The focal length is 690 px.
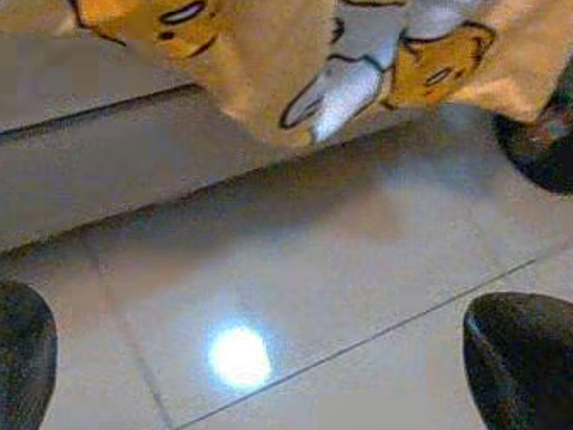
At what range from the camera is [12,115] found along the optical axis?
1.725 ft

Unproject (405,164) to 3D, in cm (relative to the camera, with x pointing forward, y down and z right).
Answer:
(99.8, -6.8, 16.2)

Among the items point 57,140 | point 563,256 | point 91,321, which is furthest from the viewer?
point 563,256

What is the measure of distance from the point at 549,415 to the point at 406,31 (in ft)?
2.150

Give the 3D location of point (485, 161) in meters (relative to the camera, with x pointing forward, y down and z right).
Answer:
(1.057, -0.076, 0.287)

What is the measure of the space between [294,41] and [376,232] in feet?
1.481

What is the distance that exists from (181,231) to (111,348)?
0.555ft

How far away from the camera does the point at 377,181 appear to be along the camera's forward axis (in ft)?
3.175

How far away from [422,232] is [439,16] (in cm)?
34.1

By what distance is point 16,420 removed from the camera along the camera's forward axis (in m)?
0.081

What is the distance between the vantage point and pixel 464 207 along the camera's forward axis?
39.57 inches

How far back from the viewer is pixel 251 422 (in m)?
0.769

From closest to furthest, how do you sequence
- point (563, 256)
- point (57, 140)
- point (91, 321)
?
point (57, 140), point (91, 321), point (563, 256)

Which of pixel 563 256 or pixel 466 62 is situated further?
pixel 563 256

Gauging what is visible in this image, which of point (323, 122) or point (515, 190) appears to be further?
point (515, 190)

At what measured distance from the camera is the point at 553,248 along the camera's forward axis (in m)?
1.034

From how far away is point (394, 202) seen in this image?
0.965 m

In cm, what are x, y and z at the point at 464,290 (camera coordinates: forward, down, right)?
(94.6, 10.2, 23.3)

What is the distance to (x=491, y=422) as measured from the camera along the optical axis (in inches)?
4.04

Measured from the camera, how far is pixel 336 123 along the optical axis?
706 mm

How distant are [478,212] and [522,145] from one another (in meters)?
0.142

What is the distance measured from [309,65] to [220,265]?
0.341 m
